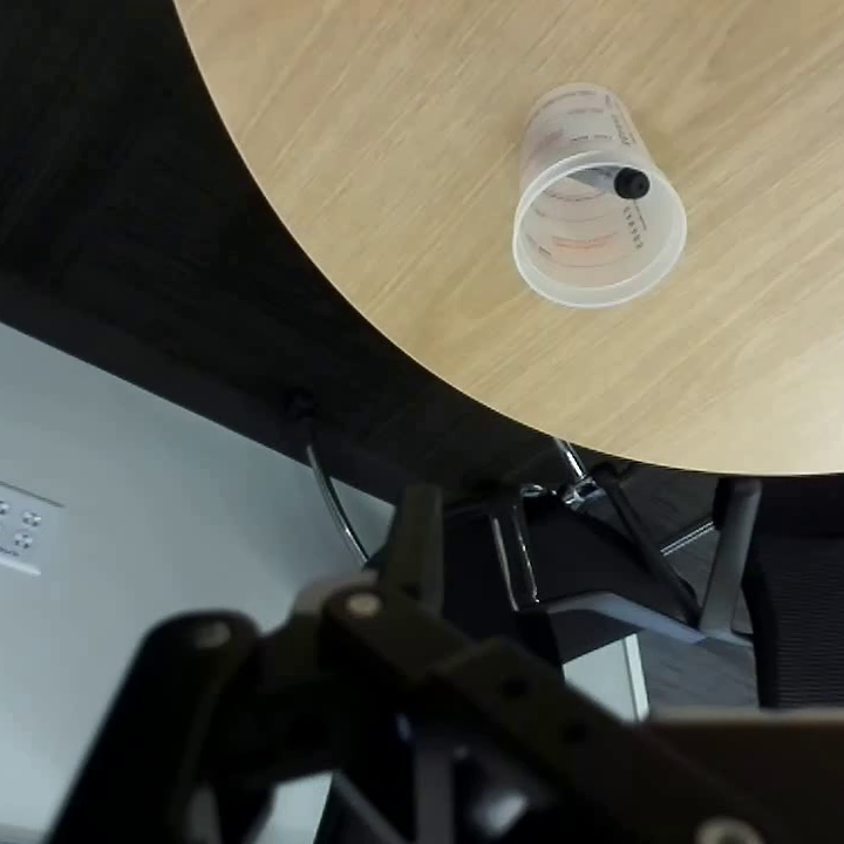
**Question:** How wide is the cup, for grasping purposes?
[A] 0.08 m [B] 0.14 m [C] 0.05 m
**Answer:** [A]

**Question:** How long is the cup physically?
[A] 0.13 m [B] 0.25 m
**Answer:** [A]

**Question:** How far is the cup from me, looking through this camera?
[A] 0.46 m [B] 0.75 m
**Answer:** [A]

